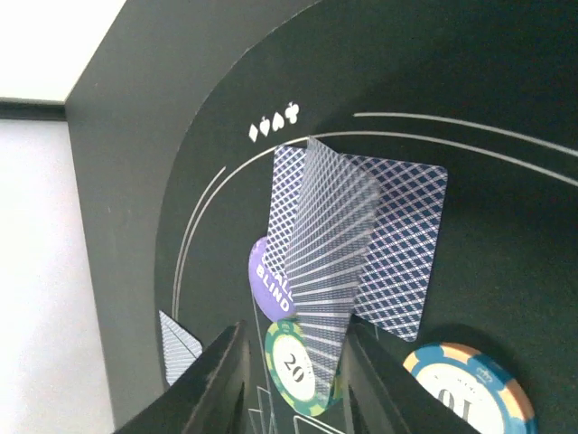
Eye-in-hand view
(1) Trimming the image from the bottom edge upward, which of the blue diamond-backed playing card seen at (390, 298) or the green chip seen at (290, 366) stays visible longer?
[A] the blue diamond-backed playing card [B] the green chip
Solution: [A]
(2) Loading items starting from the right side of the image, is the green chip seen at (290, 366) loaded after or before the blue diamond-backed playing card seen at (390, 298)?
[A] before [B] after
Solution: [B]
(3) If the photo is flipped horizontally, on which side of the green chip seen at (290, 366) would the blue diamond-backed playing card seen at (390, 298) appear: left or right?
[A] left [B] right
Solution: [A]
